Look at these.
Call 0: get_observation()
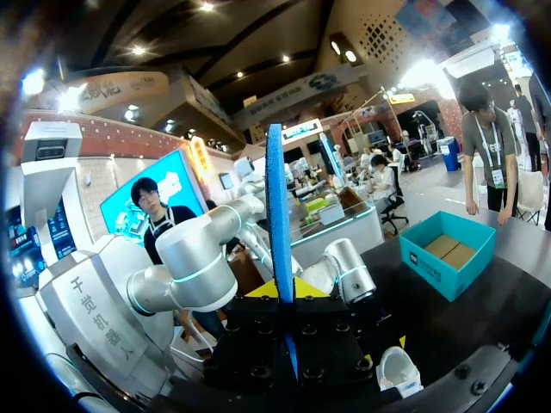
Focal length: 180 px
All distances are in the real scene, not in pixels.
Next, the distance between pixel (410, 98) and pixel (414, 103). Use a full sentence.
Between pixel (410, 98) and pixel (414, 103), the distance is 0.36 m.
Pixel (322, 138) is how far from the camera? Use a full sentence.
The z-distance from the camera to pixel (322, 138) is 2.74 m.
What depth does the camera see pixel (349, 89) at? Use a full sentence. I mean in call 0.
Looking through the camera, pixel (349, 89) is about 5.25 m away.
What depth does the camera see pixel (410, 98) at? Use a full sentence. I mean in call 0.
The scene depth at pixel (410, 98) is 4.30 m.
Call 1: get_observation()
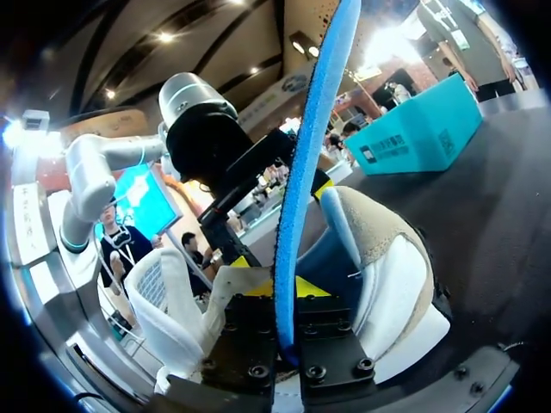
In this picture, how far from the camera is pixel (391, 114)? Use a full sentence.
By my estimate, pixel (391, 114) is 0.27 m from the camera.
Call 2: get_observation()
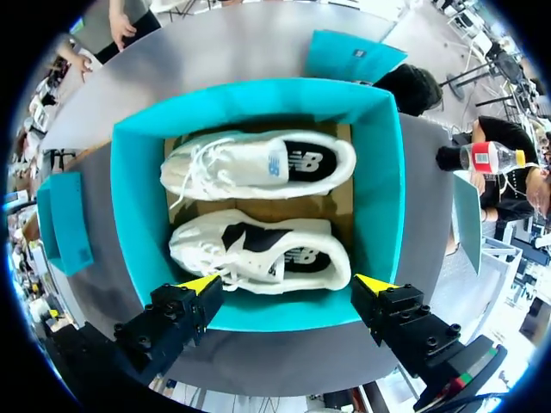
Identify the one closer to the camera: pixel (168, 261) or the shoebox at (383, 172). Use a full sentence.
In the comparison between pixel (168, 261) and the shoebox at (383, 172), the closer to the camera is the shoebox at (383, 172).
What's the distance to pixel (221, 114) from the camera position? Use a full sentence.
Relative to the camera, pixel (221, 114) sits at a depth of 0.23 m.
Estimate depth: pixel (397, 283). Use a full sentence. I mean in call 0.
The estimated depth of pixel (397, 283) from the camera is 0.61 m.
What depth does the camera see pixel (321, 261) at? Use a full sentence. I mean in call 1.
Pixel (321, 261) sits 0.11 m from the camera.
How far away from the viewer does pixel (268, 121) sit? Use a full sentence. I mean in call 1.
Pixel (268, 121) lies at roughly 5.94 m from the camera.
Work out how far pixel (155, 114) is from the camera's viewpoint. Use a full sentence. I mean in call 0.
The picture puts pixel (155, 114) at a depth of 2.92 m.
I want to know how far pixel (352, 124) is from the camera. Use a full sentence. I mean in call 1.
Seen from the camera, pixel (352, 124) lies at a depth of 2.32 m.
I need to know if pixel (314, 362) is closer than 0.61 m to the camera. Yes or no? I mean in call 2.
yes
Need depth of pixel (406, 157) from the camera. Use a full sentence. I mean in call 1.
Pixel (406, 157) sits 0.32 m from the camera.
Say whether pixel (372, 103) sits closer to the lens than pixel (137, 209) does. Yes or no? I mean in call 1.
no
